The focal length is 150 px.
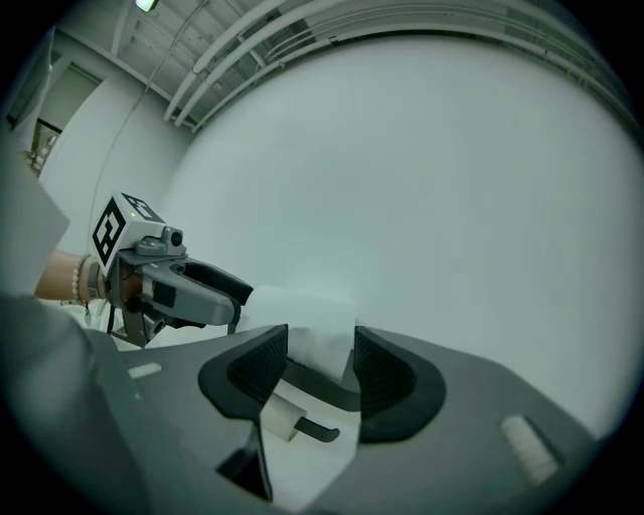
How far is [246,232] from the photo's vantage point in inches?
12.18

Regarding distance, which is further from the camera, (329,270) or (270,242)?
(270,242)

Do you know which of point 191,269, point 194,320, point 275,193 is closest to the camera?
point 194,320

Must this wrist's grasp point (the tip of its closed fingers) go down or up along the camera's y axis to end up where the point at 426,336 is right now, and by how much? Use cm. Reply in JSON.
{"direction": "down", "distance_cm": 4.4}

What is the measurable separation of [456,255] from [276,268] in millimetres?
265

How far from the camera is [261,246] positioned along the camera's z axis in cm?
27.9

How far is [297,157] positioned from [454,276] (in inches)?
14.08

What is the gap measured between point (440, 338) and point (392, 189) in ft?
0.682

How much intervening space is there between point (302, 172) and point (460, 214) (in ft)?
0.916

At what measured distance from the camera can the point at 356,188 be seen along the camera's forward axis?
226 mm

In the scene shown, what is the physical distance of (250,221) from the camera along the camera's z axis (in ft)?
1.025

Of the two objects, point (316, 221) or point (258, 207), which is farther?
point (258, 207)

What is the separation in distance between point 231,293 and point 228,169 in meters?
0.493

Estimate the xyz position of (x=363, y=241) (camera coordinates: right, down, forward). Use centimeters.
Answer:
(5.8, -1.8, 20.4)

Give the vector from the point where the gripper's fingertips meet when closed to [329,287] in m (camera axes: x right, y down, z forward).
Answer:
(0.018, -0.008, 0.102)

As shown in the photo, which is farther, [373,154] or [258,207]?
[258,207]

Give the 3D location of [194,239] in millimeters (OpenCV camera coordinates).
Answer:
(-438, -52, 434)

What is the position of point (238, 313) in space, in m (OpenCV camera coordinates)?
(-0.075, 0.053, 0.124)

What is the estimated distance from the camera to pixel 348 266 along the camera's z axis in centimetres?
20.5

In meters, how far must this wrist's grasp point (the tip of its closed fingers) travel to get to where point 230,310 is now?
0.072

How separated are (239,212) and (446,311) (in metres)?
0.433

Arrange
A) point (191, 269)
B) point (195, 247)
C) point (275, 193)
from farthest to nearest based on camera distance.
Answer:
point (195, 247), point (275, 193), point (191, 269)

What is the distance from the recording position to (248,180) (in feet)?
1.186

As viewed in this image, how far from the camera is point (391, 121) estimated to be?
0.227m

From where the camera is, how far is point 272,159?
13.38 inches

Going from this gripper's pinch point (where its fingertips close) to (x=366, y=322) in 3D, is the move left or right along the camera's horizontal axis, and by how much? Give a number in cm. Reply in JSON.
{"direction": "right", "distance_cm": 6.4}

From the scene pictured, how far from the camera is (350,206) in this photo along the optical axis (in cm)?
22.3
